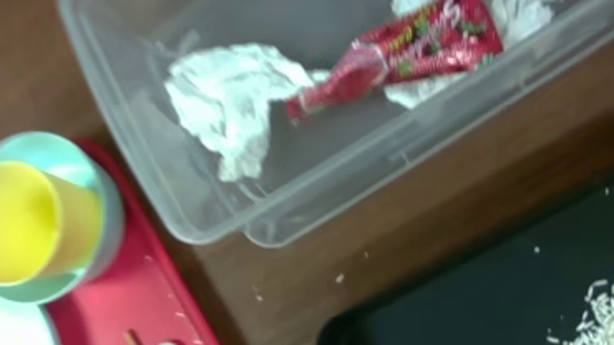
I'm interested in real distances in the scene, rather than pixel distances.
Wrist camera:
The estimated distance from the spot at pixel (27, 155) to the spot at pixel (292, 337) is 23 centimeters.
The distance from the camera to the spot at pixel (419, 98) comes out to 34 centimeters.
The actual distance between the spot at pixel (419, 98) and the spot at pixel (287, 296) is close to 15 centimeters.
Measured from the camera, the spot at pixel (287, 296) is 36 centimeters away.
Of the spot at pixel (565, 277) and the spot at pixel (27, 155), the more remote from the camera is the spot at pixel (27, 155).
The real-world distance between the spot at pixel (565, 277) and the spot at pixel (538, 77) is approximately 12 centimeters.
